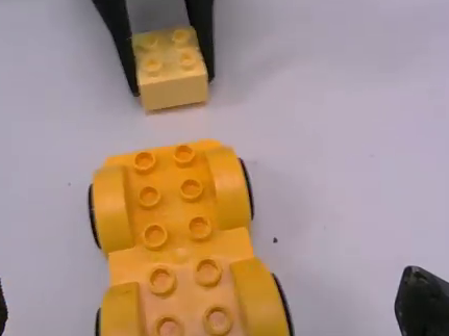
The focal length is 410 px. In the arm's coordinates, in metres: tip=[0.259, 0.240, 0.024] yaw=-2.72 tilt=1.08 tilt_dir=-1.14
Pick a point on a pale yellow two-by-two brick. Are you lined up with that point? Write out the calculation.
Pale yellow two-by-two brick: pixel (174, 92)
Going straight down, the gripper lands at: (202, 330)
Offset right in the picture ≈ -0.013 m
Offset up in the picture ≈ 0.109 m
Picture right, in the arm's axes = (cos(yaw), sin(yaw)) = (cos(-2.72), sin(-2.72)) = (-0.912, -0.409)
Picture up, in the arm's axes = (-sin(yaw), cos(yaw)) = (0.409, -0.912)
Move = offset right × picture right + offset up × picture up = -0.013 × (-0.912, -0.409) + 0.109 × (0.409, -0.912) = (0.056, -0.094) m
Target = tip + move = (0.259, 0.240) + (0.056, -0.094) = (0.315, 0.146) m
Distance to move = √(0.056² + (-0.094)²) = 0.109 m
Lined up (within 0.02 m)? 0.109 ≥ 0.02, so no
